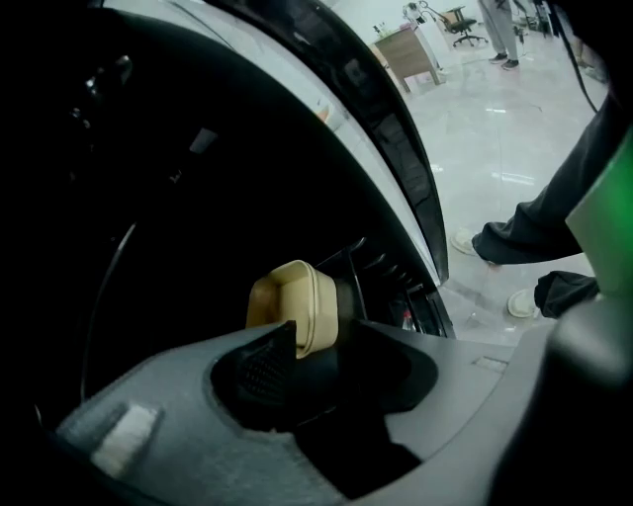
Operator: Is the spot at pixel (456, 246) out past 0.31 m from the camera? Answer yes or no.
Robot: yes
Operator: Please compute the straight-line distance between the spot at pixel (401, 216) and the spot at pixel (401, 147). Answer in metres. Reply in plain English.
Robot: Roughly 0.093 m in a straight line.
Operator: Which is closer: the spot at pixel (262, 295), the spot at pixel (397, 158)? Reply in plain English.
Robot: That's the spot at pixel (397, 158).
Operator: what depth is the spot at pixel (289, 293) at
Answer in metres. Reply in plain English.
Robot: It's about 0.224 m away.
Operator: Compared to the spot at pixel (401, 147), how much farther from the lens is the spot at pixel (401, 216) in metres? Reply in plain English.
Robot: The spot at pixel (401, 216) is 0.069 m farther back.
Operator: Say how far the spot at pixel (397, 158) is from the spot at pixel (289, 293). Answer in metres. Reply in plain English.
Robot: My estimate is 0.223 m.
Operator: Is the spot at pixel (396, 274) more distant from the camera than 0.63 m? Answer yes or no.
Robot: no
